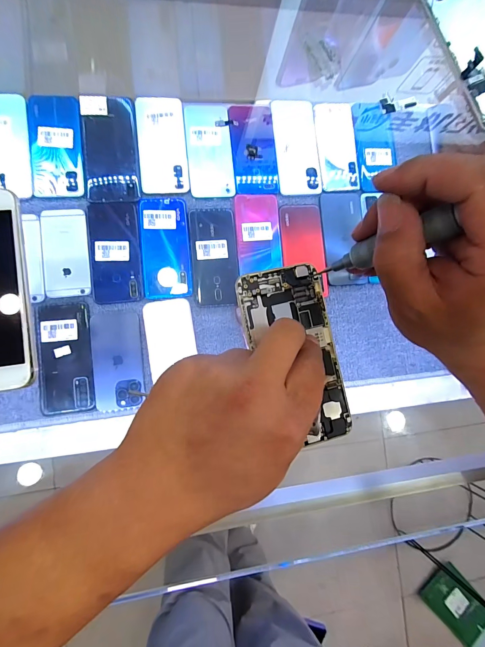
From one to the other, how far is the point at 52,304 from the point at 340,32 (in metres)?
1.62

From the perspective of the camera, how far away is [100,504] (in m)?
0.16

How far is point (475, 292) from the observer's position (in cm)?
15.3

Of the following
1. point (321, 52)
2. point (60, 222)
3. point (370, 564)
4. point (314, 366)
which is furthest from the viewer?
point (321, 52)

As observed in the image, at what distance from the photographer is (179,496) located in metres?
0.16

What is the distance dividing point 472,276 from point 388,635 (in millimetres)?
1577

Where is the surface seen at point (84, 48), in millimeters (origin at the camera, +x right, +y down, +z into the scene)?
(-250, -436, 499)

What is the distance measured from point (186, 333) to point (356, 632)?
4.402 ft

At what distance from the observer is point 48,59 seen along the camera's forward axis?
1.615 feet

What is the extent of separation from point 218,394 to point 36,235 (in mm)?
462

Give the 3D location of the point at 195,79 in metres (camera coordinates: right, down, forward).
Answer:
(-0.078, -0.406, 0.524)

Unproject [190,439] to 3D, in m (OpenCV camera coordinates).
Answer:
(-0.027, 0.060, 0.163)

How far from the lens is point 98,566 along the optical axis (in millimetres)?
152

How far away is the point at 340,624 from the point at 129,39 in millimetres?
1719

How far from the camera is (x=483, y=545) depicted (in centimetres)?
113.6

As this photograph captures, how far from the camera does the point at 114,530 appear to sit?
6.16 inches

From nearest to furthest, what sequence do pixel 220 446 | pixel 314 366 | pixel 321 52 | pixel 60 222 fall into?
pixel 220 446 → pixel 314 366 → pixel 60 222 → pixel 321 52

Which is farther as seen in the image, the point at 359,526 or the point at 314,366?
the point at 359,526

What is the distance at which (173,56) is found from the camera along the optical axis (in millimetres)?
520

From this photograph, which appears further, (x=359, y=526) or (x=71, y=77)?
(x=359, y=526)

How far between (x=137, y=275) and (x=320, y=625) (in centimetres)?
136.6

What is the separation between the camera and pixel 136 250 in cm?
49.3

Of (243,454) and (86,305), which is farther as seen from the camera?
(86,305)
